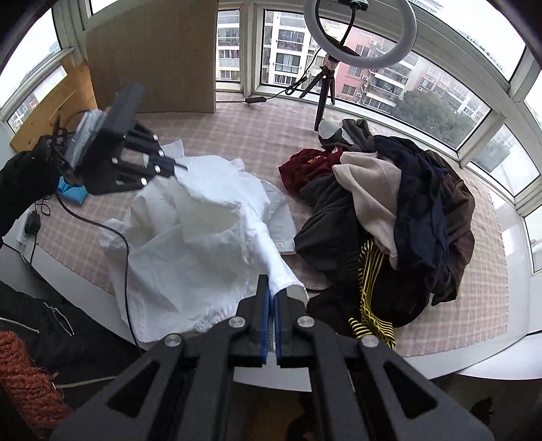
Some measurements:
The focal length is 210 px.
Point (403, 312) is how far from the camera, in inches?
10.8
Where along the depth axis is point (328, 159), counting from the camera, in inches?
15.7
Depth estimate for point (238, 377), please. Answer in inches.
11.7
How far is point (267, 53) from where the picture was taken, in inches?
19.2
